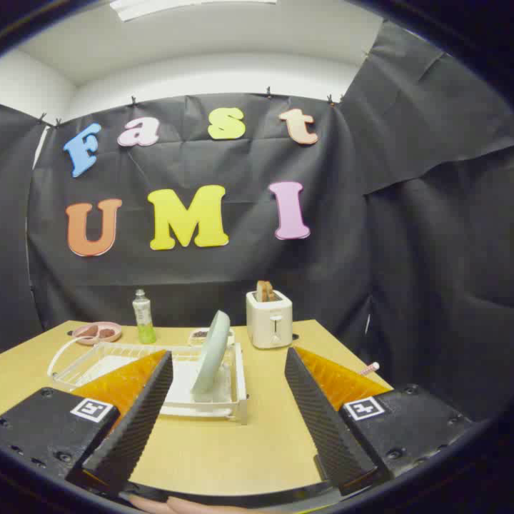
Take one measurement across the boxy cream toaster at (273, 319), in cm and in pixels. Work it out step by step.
True size ≈ 13.2 cm
Edge pixels: (247, 320), (291, 319)
Apparent size = √((291 - 247)² + (320 - 319)²) = 44 px
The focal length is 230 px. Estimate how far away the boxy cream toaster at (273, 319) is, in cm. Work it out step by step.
Distance from the camera = focal length × true size / apparent size = 230 × 13.2 / 44 = 69.0 cm
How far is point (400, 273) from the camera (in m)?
0.740
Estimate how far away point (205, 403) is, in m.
0.304
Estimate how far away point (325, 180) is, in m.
1.002
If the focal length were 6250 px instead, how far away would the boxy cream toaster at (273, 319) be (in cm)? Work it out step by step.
Distance from the camera = focal length × true size / apparent size = 6250 × 13.2 / 44 = 1875.0 cm
